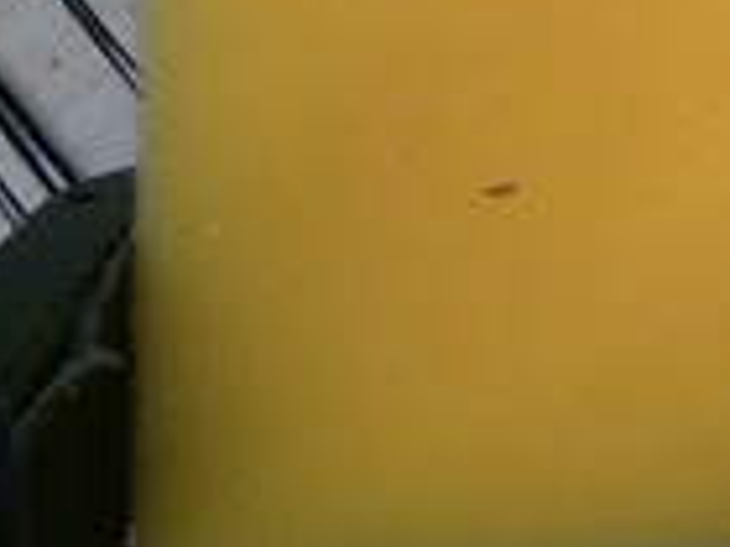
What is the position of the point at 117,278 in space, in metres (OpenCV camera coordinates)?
(-0.017, 0.000, 0.083)

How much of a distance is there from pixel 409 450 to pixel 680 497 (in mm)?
18

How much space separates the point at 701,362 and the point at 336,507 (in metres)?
0.027

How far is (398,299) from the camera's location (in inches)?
3.10

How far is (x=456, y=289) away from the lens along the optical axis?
78 millimetres

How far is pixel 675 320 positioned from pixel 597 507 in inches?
0.54

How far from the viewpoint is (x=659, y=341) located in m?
0.076

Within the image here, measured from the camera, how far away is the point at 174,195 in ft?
0.271

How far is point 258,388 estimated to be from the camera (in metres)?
0.080

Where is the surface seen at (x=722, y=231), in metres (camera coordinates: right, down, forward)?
(0.025, -0.003, 0.076)

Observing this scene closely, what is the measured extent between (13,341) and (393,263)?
25 millimetres

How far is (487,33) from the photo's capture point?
0.078 meters

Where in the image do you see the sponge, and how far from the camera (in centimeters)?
[586,44], 7.7 centimeters

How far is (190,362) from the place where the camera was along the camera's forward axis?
8.2 cm

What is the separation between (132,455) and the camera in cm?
8.4
